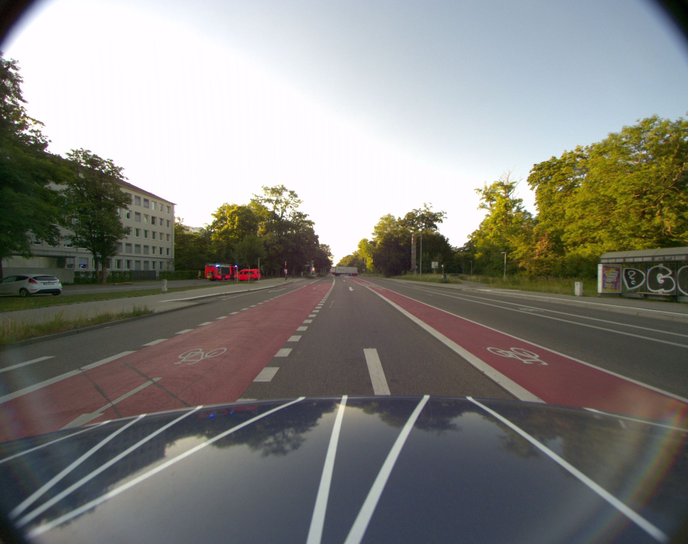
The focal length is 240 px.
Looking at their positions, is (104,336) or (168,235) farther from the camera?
(168,235)

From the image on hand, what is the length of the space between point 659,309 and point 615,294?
5518mm

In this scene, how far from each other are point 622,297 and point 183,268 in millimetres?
66974

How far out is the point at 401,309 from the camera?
10.5 metres

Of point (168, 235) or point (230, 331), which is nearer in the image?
point (230, 331)

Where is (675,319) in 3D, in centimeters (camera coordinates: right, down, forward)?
(1205, 162, 882)

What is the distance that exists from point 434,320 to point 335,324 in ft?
11.3

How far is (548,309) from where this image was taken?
11542mm

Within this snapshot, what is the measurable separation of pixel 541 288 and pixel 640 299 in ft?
18.5

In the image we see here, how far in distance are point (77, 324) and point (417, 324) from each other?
10.3 metres

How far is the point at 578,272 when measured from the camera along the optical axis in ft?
81.9

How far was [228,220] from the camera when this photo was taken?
192ft

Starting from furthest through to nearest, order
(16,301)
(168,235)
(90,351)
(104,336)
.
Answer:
(168,235)
(16,301)
(104,336)
(90,351)

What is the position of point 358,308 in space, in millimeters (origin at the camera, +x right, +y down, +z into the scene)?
(616, 1550, 10984)

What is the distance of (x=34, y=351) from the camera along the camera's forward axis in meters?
5.65

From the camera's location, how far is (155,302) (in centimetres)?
1305

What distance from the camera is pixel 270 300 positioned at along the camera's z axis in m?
14.7

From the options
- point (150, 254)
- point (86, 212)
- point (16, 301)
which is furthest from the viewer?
point (150, 254)

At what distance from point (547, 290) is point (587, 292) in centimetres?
256

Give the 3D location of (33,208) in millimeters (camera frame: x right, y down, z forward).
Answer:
(-18276, -3878, 14165)

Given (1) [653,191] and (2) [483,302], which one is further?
(1) [653,191]

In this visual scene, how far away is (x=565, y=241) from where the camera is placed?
29.7 meters

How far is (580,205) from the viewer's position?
85.5 ft
